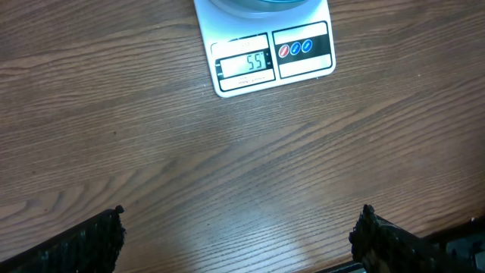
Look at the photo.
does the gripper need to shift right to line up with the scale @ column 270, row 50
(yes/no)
yes
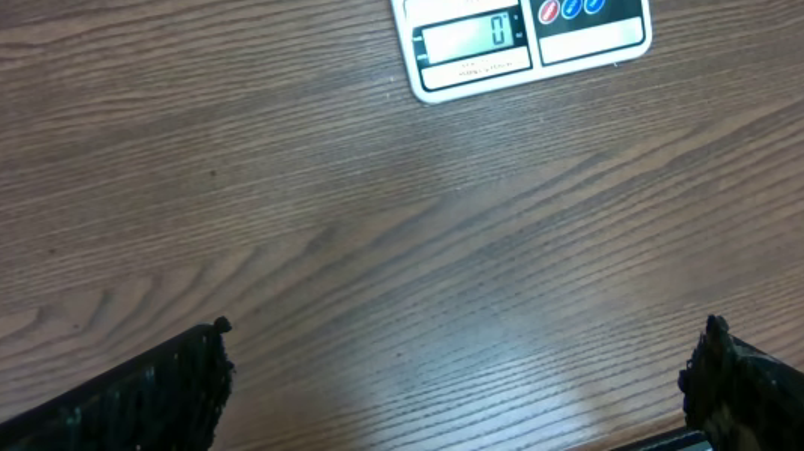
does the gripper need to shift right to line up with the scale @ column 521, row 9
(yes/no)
yes
